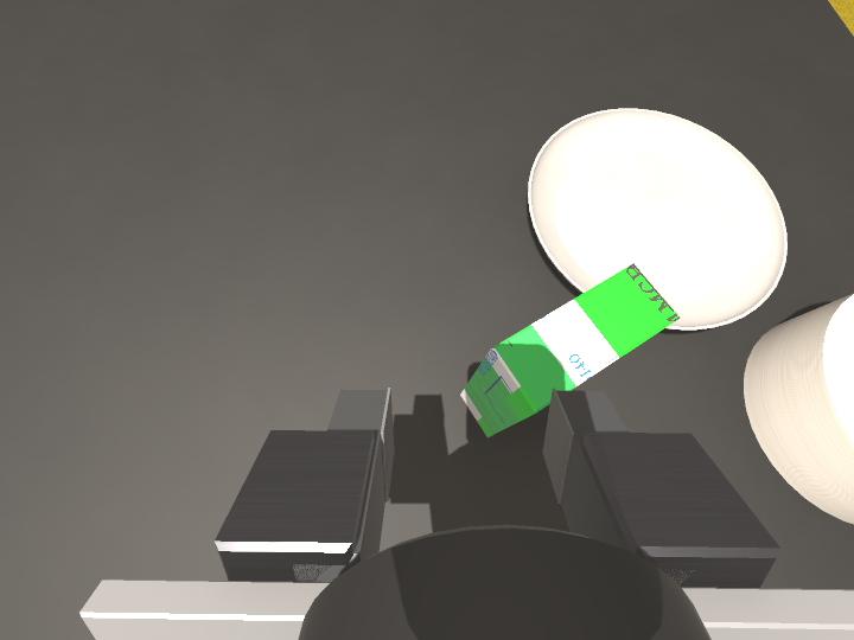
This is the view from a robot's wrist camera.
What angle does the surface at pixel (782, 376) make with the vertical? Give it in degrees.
Approximately 0 deg.
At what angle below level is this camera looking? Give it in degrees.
Approximately 69 deg.
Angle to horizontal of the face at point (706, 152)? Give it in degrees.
Approximately 33 deg.
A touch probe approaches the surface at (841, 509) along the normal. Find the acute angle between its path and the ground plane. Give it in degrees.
Approximately 0 deg.
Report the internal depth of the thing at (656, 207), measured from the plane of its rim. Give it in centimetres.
Approximately 1.3 centimeters.
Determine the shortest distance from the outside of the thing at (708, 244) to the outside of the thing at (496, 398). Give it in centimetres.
Approximately 2.1 centimeters.
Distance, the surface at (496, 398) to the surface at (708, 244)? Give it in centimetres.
Approximately 19.1 centimeters.
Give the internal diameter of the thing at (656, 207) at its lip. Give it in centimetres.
Approximately 15.3 centimeters.
